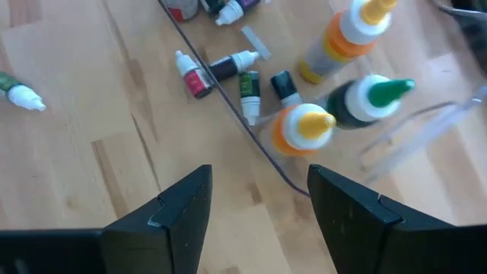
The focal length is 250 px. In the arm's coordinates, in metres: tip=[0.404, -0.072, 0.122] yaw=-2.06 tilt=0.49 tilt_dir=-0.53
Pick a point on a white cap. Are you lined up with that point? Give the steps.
White cap: pixel (23, 96)
Spot straight below the gripper: (250, 173)
Gap right in the picture ≈ -0.198 m
Gap up in the picture ≈ 0.066 m
Picture right, in the arm's axes = (cos(yaw), sin(yaw)) = (cos(-2.06), sin(-2.06)) = (-0.470, -0.883)
Picture up, in the arm's axes = (-sin(yaw), cos(yaw)) = (0.883, -0.470)
Move = gap right × picture right + gap up × picture up = -0.198 × (-0.470, -0.883) + 0.066 × (0.883, -0.470) = (0.151, 0.144) m
Target = tip + move = (0.404, -0.072) + (0.151, 0.144) = (0.555, 0.072) m
Distance to move = √(0.151² + 0.144²) = 0.209 m
Lined up (within 0.02 m)? 0.209 ≥ 0.02, so no
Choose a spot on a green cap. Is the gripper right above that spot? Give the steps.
Green cap: pixel (386, 91)
Spot straight below the gripper: (250, 173)
Gap right in the picture ≈ 0.070 m
Gap up in the picture ≈ 0.047 m
Picture right, in the arm's axes = (cos(yaw), sin(yaw)) = (cos(-2.06), sin(-2.06)) = (-0.470, -0.883)
Picture up, in the arm's axes = (-sin(yaw), cos(yaw)) = (0.883, -0.470)
Move = gap right × picture right + gap up × picture up = 0.070 × (-0.470, -0.883) + 0.047 × (0.883, -0.470) = (0.009, -0.084) m
Target = tip + move = (0.404, -0.072) + (0.009, -0.084) = (0.413, -0.156) m
Distance to move = √(0.009² + (-0.084)²) = 0.084 m
Lined up (within 0.02 m)? 0.084 ≥ 0.02, so no
